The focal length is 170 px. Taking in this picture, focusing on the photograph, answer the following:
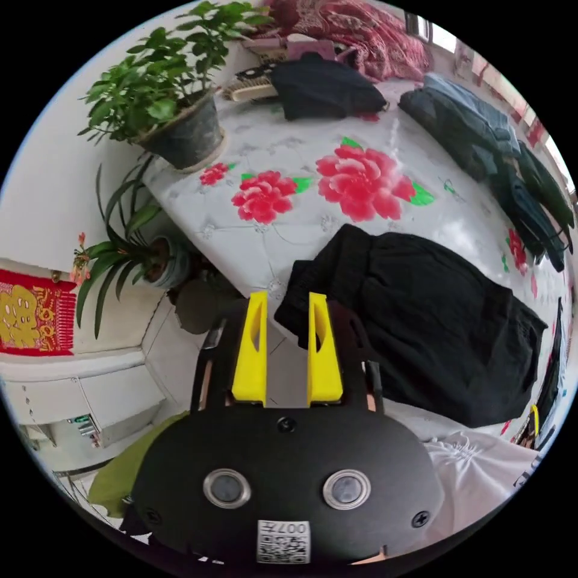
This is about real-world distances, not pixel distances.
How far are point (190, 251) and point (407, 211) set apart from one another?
1.00 metres

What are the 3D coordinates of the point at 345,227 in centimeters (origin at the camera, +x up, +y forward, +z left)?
(10.9, 25.9, -9.2)

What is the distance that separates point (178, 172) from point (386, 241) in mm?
564

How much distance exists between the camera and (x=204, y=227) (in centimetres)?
32.3

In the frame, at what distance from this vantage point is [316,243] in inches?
11.23

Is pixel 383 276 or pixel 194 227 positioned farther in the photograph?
pixel 194 227

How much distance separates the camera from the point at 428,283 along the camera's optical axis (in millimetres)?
209

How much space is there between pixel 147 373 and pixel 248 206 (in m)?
2.24

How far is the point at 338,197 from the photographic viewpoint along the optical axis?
0.29 metres

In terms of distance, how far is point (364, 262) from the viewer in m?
0.24

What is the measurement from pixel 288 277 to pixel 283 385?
1056mm

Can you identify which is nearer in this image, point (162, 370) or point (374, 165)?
point (374, 165)

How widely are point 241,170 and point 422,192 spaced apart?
1.354 ft

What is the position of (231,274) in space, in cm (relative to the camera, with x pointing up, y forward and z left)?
(3.7, 31.3, 11.4)

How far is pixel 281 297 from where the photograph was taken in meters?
0.28

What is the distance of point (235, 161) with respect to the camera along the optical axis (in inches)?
13.08

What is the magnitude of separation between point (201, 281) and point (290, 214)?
74.5 centimetres

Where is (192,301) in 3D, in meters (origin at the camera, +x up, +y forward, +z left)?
(-0.049, 0.859, 0.553)

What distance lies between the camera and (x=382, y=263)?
0.758 ft

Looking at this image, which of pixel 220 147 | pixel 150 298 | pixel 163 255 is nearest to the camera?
pixel 220 147

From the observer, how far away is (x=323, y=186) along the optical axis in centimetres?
29.3

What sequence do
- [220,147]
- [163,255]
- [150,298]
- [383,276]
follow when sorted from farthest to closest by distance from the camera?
1. [150,298]
2. [163,255]
3. [220,147]
4. [383,276]

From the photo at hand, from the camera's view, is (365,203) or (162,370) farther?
(162,370)
